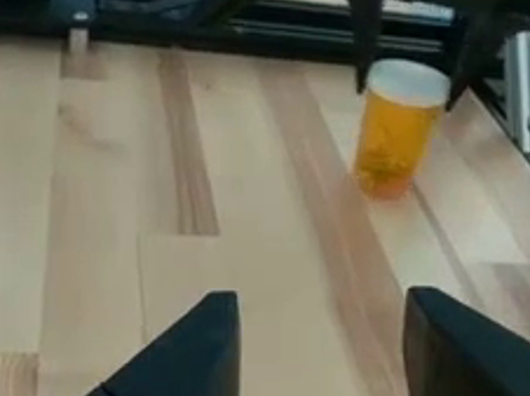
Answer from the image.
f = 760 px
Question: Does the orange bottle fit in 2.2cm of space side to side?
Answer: No.

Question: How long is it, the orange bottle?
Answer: That's around 8.2cm.

